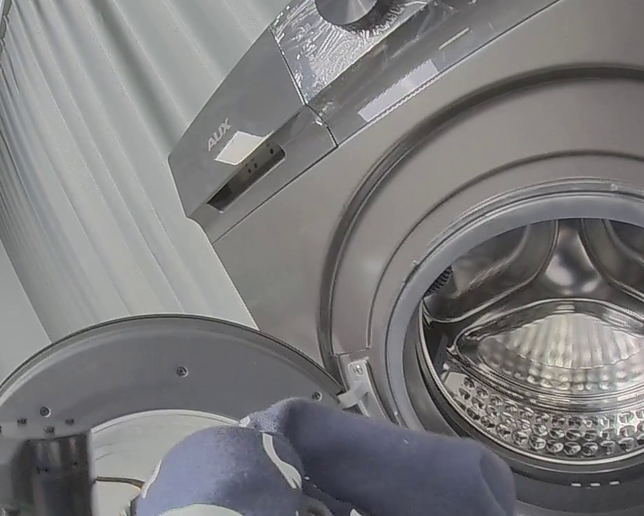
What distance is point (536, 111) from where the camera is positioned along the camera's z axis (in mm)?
207

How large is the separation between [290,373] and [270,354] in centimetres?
2.6

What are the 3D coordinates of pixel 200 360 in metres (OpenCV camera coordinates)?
(-0.104, 0.087, 0.296)

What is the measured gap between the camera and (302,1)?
10.10 inches

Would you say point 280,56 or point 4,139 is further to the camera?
point 4,139

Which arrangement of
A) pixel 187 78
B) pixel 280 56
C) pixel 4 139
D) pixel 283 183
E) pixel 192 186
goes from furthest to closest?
pixel 4 139 → pixel 187 78 → pixel 192 186 → pixel 283 183 → pixel 280 56

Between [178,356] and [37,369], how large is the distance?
126 mm

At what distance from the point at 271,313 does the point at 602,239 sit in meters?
0.43

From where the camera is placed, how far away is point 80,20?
3.837ft

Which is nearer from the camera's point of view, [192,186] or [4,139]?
[192,186]

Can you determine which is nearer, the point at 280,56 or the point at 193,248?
the point at 280,56

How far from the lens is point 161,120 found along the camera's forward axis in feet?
3.62

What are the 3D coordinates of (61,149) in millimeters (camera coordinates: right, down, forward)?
(-1317, -603, 1588)

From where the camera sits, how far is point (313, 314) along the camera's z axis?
14.37 inches

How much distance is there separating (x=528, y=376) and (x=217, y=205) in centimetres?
52.2

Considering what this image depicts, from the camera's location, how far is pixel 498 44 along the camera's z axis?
196mm

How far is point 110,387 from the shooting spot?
10.39 inches

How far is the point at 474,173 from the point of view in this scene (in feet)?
0.81

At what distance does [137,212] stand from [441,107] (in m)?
1.38

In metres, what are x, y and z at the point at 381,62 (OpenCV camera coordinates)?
(0.042, -0.132, 0.237)

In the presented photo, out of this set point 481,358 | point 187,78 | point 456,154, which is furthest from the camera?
point 187,78

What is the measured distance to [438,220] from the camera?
27.2 cm

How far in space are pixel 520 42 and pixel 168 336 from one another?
1.080 feet
